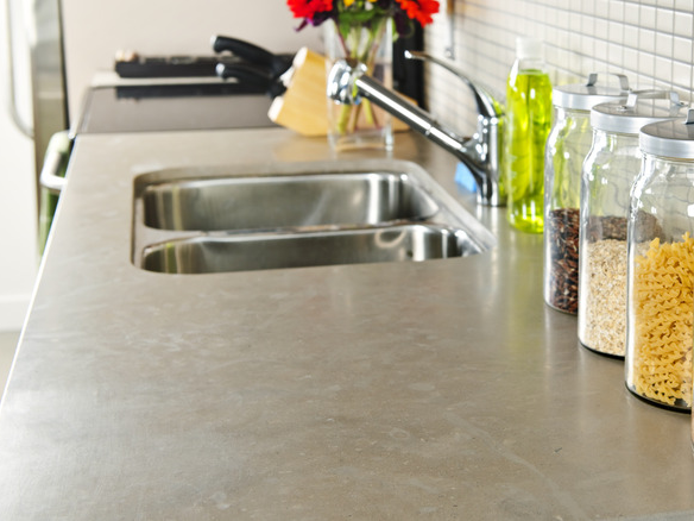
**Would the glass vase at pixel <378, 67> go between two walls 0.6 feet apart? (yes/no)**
Yes

